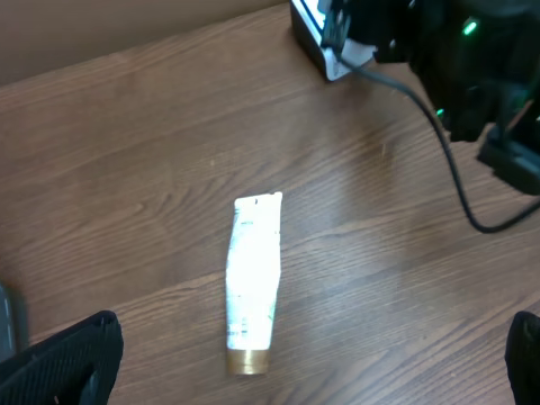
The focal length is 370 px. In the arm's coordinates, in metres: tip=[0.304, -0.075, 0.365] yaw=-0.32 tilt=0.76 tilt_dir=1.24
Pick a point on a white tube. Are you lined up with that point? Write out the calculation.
White tube: pixel (253, 254)
Where the gripper would land if lowered vertically: (302, 321)
Gap right in the picture ≈ -0.061 m
Gap up in the picture ≈ 0.078 m
Picture right, in the arm's axes = (cos(yaw), sin(yaw)) = (cos(-0.32), sin(-0.32)) = (0.949, -0.315)
Picture up, in the arm's axes = (-sin(yaw), cos(yaw)) = (0.315, 0.949)
Move = gap right × picture right + gap up × picture up = -0.061 × (0.949, -0.315) + 0.078 × (0.315, 0.949) = (-0.033, 0.093) m
New position = tip + move = (0.304, -0.075) + (-0.033, 0.093) = (0.271, 0.018) m
Distance to move = √((-0.033)² + 0.093²) = 0.099 m
Lined up (within 0.02 m)? 0.099 ≥ 0.02, so no
